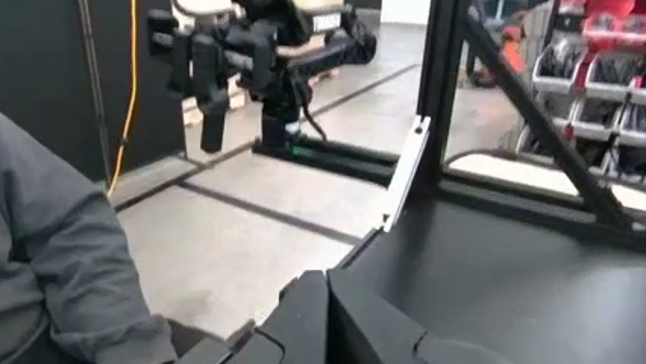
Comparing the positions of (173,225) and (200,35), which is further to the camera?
(173,225)

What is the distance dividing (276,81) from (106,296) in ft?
1.303

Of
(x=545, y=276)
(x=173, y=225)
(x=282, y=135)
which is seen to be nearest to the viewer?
(x=545, y=276)

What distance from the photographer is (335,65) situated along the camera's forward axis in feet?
2.800

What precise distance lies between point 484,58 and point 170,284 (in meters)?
1.510

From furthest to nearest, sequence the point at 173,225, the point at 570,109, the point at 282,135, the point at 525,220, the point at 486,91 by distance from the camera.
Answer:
the point at 486,91 > the point at 173,225 > the point at 570,109 > the point at 282,135 > the point at 525,220

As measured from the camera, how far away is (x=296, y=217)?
7.434 ft

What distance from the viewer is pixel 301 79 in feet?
2.349

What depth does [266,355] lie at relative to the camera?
0.210 feet

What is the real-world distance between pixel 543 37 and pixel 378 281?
1853 millimetres

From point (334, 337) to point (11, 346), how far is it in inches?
27.51

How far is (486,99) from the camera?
3.404m

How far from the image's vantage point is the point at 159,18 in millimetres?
579

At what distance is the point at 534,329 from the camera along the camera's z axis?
43.3 cm

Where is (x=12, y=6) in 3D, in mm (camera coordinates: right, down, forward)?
(-1239, -702, 1850)

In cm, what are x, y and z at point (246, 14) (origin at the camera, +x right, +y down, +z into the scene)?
(-9.9, -21.3, 62.1)

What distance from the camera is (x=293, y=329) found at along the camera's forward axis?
0.239ft

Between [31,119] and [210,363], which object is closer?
[210,363]

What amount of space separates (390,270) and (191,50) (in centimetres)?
33.3

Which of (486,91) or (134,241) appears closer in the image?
(134,241)

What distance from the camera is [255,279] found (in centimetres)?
182.9

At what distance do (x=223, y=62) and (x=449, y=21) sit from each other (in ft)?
0.859

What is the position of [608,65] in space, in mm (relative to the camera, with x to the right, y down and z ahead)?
(1033, -419, 1884)
